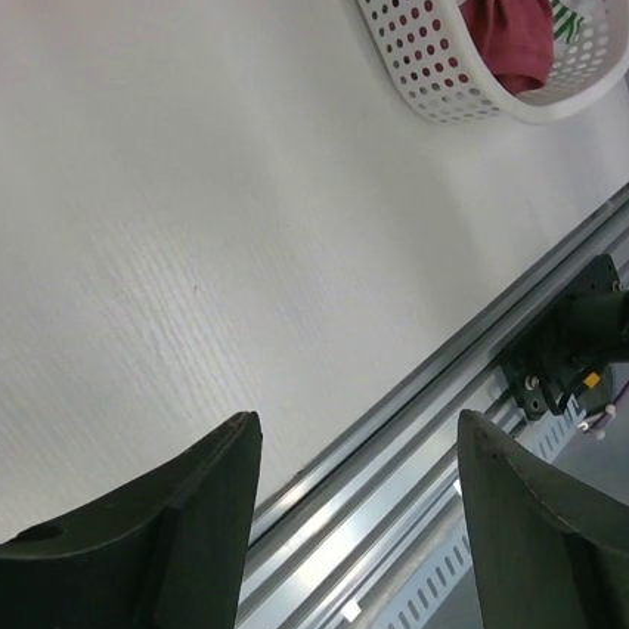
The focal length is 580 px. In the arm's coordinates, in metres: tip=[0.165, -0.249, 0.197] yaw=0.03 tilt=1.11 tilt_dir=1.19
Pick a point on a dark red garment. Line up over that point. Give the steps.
Dark red garment: pixel (511, 25)
Going straight down, the gripper lands at: (136, 415)
Offset right in the image ~ 0.226 m
Offset up in the image ~ 0.268 m
Image right, in the arm's axes = (cos(yaw), sin(yaw)) = (cos(0.03), sin(0.03)) = (1.000, 0.030)
Image up, in the arm's axes = (-sin(yaw), cos(yaw)) = (-0.030, 1.000)
Move = offset right * image right + offset up * image up = 0.226 * (1.000, 0.030) + 0.268 * (-0.030, 1.000) = (0.218, 0.275) m
Target = tip + move = (0.165, -0.249) + (0.218, 0.275) = (0.383, 0.026) m
Distance to move = sqrt(0.218**2 + 0.275**2) = 0.351 m
Already lined up (within 0.02 m)? 0.351 >= 0.02, so no
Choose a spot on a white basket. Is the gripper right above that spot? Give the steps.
White basket: pixel (436, 65)
Going straight down, the gripper lands at: (136, 415)
Offset right in the image ~ 0.161 m
Offset up in the image ~ 0.219 m
Image right, in the arm's axes = (cos(yaw), sin(yaw)) = (cos(0.03), sin(0.03)) = (1.000, 0.030)
Image up, in the arm's axes = (-sin(yaw), cos(yaw)) = (-0.030, 1.000)
Move = offset right * image right + offset up * image up = 0.161 * (1.000, 0.030) + 0.219 * (-0.030, 1.000) = (0.154, 0.224) m
Target = tip + move = (0.165, -0.249) + (0.154, 0.224) = (0.319, -0.025) m
Distance to move = sqrt(0.154**2 + 0.224**2) = 0.272 m
Lined up (within 0.02 m)? 0.272 >= 0.02, so no
